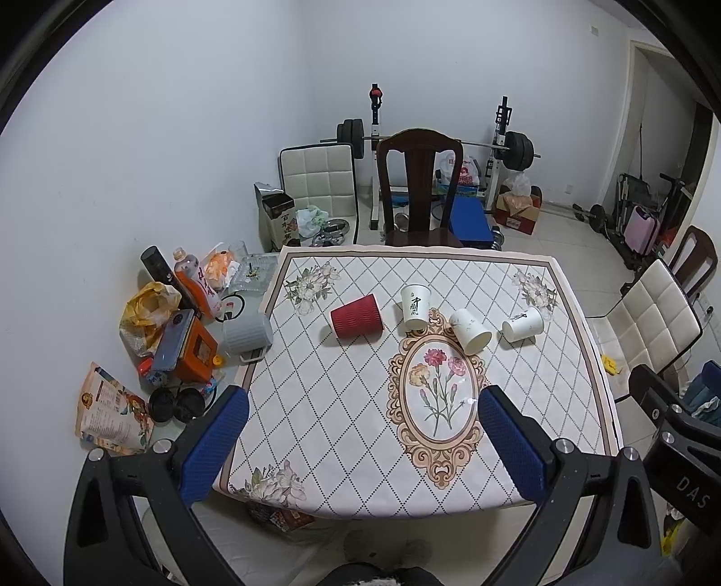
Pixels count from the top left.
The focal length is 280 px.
Q: Depth comparison between the red ribbed cup near (356,317) and the dark wooden chair near (422,189): which is farther?
A: the dark wooden chair
Q: Check whether the distance from the camera to the plain white cup near (471,331) is below 20 cm. Answer yes or no.
A: no
Q: Point (394,519) is how far from the camera in centimeters?
A: The camera is 38.9 cm from point (394,519).
Q: Is the barbell rack near (500,148) further back in the scene than the worktop near (316,406)? Answer yes or no.
A: yes
Q: How much more distant than point (390,217) is point (342,108) in centimeters?
A: Point (342,108) is farther by 46.3 cm.
